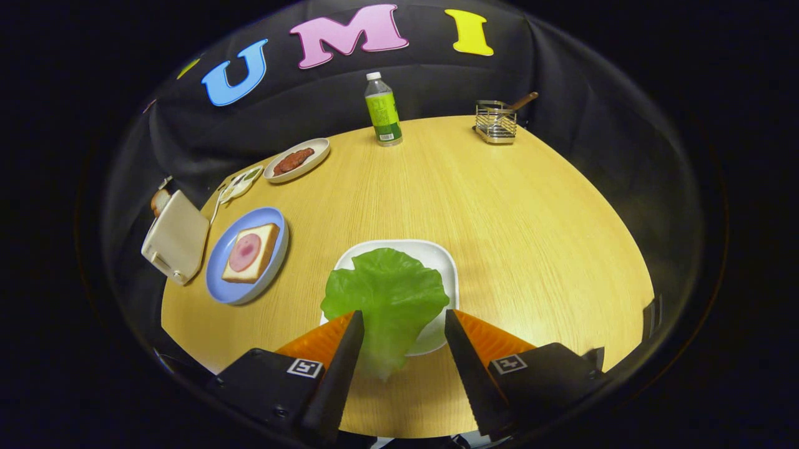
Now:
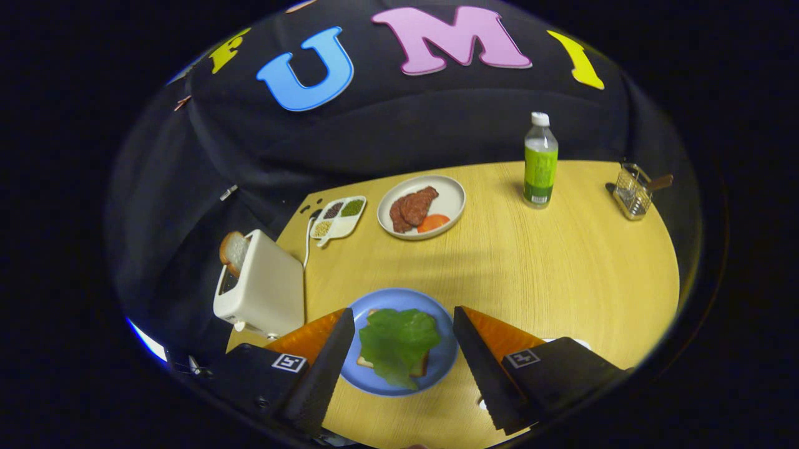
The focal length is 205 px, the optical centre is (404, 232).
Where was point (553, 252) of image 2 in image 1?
[392, 171]
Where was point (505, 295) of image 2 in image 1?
[338, 203]
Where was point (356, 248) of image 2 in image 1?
[246, 200]
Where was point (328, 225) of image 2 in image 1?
[231, 190]
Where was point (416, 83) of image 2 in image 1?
[309, 74]
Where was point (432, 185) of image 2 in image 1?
[311, 146]
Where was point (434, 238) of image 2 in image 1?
[298, 178]
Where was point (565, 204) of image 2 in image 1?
[418, 140]
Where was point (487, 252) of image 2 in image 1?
[332, 180]
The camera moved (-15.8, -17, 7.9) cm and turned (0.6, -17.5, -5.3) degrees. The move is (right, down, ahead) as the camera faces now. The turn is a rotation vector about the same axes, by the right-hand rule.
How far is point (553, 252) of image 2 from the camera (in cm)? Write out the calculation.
Same point in image 1: (392, 171)
Lens distortion: too large to triangulate
Estimated depth ≈ 28.9 cm
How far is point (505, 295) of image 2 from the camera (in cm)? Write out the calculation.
Same point in image 1: (338, 203)
Lens distortion: too large to triangulate
Estimated depth ≈ 27.6 cm
